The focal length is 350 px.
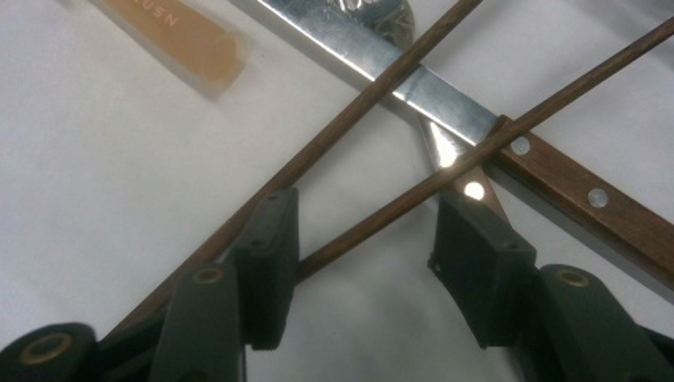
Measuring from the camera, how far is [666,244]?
0.332 feet

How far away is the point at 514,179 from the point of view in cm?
11.4

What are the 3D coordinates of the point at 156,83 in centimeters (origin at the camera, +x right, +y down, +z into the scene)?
(-6.5, -3.9, 12.5)

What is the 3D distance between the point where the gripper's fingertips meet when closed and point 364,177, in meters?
0.01

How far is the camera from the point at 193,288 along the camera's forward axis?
0.06 metres

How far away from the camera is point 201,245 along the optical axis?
4.55 inches

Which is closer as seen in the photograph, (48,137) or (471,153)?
(471,153)

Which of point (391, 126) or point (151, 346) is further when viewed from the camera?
point (391, 126)

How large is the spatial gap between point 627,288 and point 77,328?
14.7cm

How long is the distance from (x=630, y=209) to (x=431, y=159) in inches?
2.35

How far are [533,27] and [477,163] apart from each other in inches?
2.47

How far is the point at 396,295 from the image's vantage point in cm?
11.3

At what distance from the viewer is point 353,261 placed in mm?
115

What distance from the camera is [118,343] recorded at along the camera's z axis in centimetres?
6.2

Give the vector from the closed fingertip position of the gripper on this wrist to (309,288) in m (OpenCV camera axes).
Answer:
(-0.018, 0.026, 0.002)

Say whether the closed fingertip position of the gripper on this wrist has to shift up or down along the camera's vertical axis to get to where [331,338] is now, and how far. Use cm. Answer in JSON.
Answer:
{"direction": "down", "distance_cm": 4.1}

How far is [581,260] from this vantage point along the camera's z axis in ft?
0.37

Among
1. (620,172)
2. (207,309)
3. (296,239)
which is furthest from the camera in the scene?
(620,172)

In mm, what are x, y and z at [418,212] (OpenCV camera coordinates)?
(28, 7, 116)

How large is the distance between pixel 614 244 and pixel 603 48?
0.221ft

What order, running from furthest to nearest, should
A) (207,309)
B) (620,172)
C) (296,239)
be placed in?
1. (620,172)
2. (296,239)
3. (207,309)

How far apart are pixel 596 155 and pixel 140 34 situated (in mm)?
167

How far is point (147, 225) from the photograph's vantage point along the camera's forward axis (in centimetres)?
11.9

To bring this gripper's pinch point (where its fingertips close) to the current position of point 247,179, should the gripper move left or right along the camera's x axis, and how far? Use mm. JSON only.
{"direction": "left", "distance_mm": 40}

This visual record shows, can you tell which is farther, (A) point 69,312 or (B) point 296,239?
(A) point 69,312

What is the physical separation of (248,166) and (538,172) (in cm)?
9.4

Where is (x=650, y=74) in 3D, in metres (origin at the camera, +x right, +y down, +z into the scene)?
(0.107, -0.040, 0.117)
